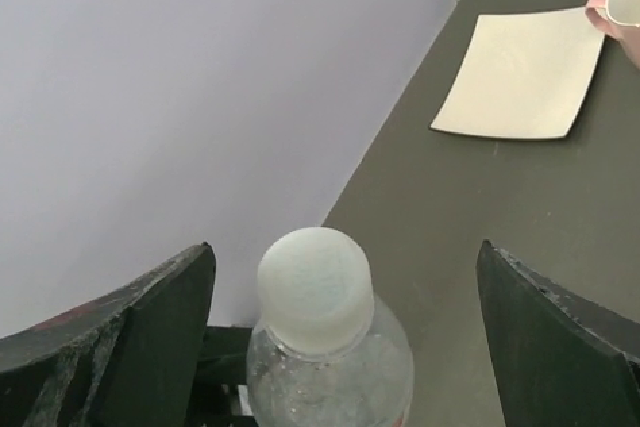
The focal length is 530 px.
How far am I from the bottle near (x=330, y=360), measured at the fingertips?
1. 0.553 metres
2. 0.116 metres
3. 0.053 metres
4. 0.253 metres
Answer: 3.
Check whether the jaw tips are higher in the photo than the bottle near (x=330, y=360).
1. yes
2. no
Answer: 1.
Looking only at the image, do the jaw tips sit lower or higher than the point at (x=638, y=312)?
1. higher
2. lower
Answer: 1.
